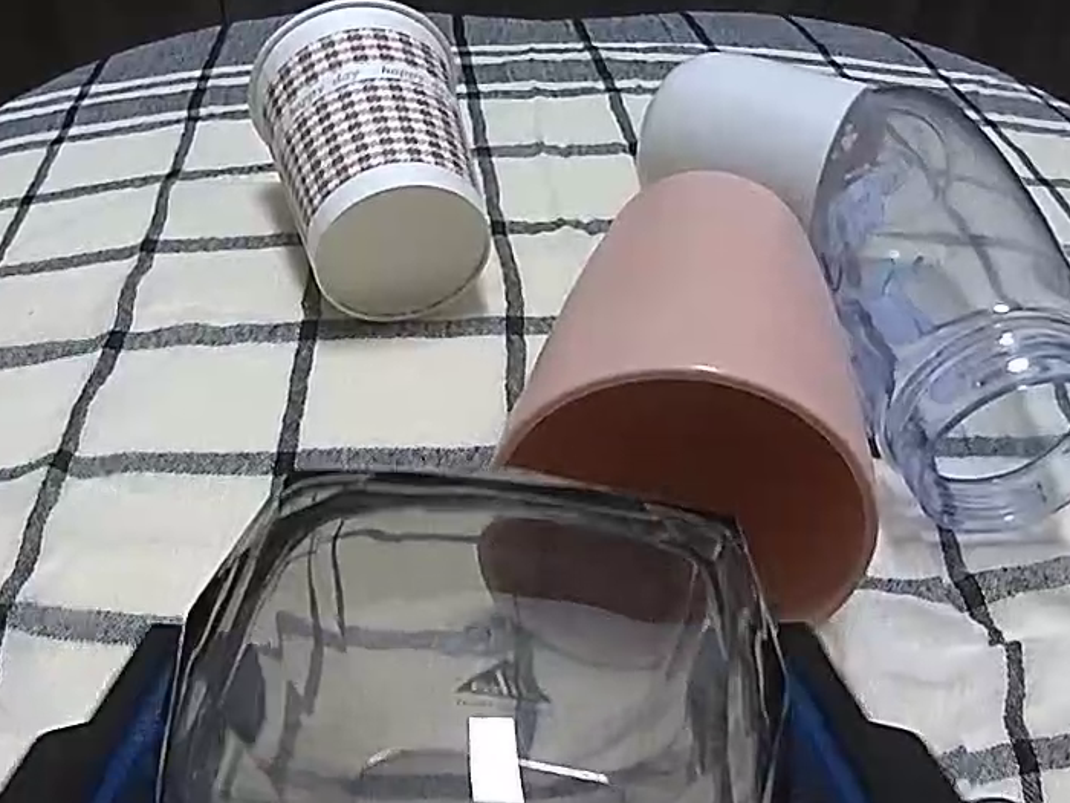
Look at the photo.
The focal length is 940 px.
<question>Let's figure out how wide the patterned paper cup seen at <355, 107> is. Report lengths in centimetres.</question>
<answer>5.5 centimetres</answer>
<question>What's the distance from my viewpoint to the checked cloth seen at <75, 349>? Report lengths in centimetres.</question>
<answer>27.0 centimetres</answer>
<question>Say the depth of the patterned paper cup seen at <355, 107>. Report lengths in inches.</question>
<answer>10.3 inches</answer>
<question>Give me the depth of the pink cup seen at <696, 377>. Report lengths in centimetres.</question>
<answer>15.0 centimetres</answer>
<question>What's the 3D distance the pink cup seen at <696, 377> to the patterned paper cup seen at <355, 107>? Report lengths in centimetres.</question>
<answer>15.5 centimetres</answer>
